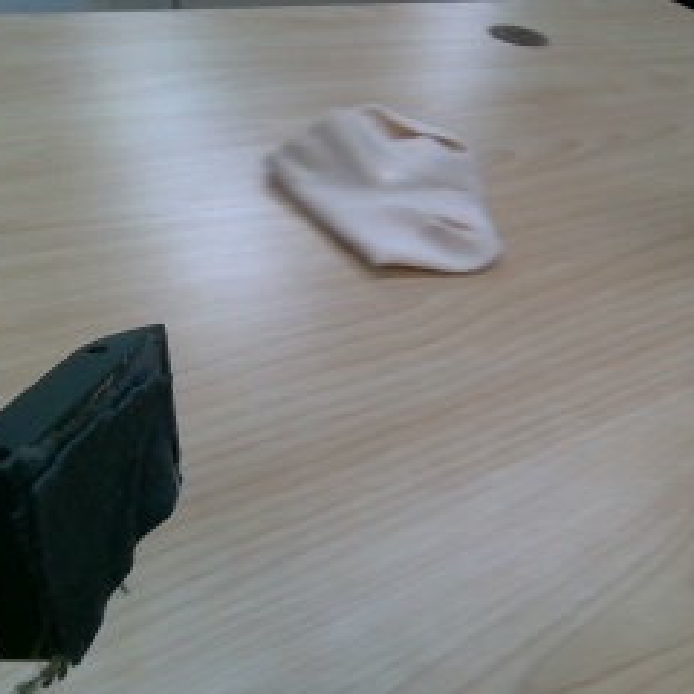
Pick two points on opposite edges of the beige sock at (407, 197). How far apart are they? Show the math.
Physical span ≈ 9.6 cm
Opposite edges: (321, 121), (483, 265)
Span in pixels = √((483 - 321)² + (265 - 121)²) = 217 px
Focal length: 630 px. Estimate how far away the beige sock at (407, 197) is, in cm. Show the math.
Depth = focal length × physical span / span in pixels = 630 × 9.6 / 217 = 27.9 cm
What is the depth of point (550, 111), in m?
0.390
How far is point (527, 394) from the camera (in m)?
0.211
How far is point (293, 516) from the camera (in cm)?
16.8
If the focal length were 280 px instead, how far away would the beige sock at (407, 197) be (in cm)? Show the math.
Depth = focal length × physical span / span in pixels = 280 × 9.6 / 217 = 12.4 cm
